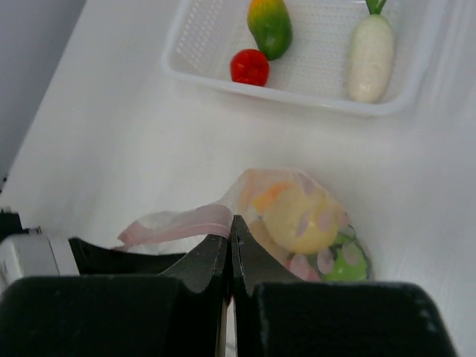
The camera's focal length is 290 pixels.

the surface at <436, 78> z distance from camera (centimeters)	40
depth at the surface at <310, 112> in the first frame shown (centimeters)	45
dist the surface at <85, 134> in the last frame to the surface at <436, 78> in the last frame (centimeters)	63
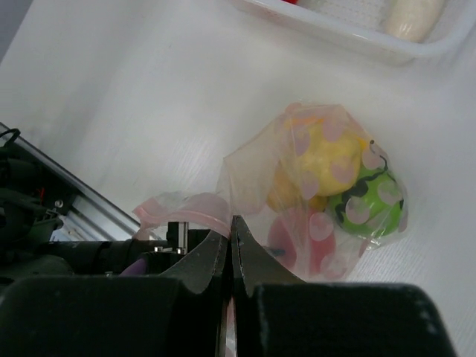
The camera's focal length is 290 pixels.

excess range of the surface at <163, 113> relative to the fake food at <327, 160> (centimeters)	14
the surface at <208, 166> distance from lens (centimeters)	44
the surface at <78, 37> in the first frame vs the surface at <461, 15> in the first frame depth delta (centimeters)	27
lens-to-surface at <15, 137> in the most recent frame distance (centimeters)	52
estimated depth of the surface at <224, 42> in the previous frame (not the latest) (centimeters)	52
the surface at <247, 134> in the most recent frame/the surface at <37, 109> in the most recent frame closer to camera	surface at <247, 134> in the most recent frame
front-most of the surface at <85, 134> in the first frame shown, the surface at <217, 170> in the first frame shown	surface at <217, 170> in the first frame shown
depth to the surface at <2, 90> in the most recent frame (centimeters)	58
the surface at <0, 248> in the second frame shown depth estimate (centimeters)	19
